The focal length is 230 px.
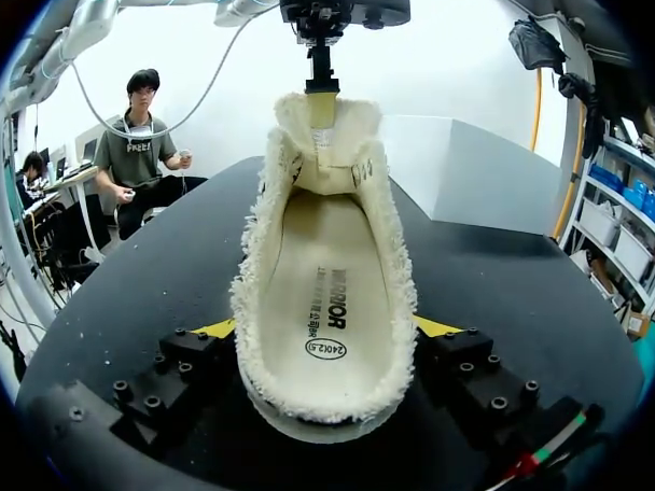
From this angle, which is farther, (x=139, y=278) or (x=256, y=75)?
(x=256, y=75)

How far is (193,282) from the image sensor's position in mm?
151

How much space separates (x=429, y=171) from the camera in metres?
0.291

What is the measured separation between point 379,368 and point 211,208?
0.279 m

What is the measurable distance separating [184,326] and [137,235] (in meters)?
0.172

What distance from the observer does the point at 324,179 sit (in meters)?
0.186

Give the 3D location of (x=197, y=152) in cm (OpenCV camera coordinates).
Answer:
(-97.6, -69.3, 139.9)

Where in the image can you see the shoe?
(307, 199)

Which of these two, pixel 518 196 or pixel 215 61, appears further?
pixel 215 61

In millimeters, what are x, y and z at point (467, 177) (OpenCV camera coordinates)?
(188, -91, 255)

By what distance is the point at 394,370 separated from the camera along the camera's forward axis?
6.4 cm

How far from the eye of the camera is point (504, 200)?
0.880ft

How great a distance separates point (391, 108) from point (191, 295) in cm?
151.5

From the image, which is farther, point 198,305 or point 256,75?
point 256,75

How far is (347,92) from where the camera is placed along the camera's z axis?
1193 mm

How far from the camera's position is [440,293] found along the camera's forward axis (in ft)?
0.529

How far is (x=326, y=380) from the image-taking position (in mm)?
70

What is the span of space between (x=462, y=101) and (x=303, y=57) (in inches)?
43.61

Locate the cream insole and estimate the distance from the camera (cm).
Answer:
(326, 307), 10.2 cm
